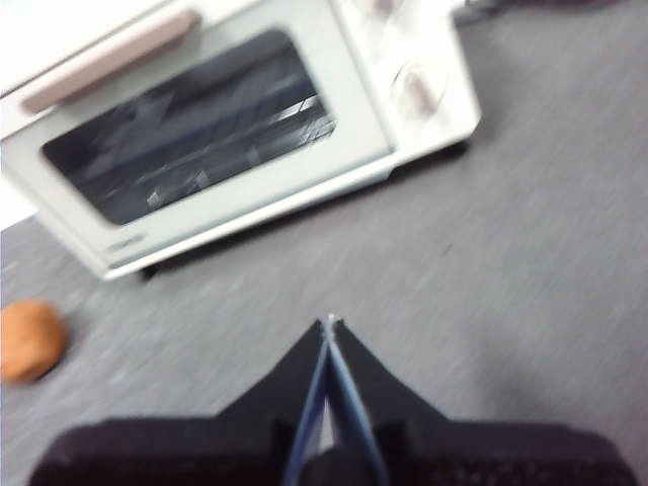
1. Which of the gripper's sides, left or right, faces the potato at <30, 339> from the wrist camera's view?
Left
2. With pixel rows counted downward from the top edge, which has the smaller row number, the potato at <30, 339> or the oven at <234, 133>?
The oven
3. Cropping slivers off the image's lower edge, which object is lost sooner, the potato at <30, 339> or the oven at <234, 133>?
The potato
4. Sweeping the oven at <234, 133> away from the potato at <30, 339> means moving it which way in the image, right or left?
Right
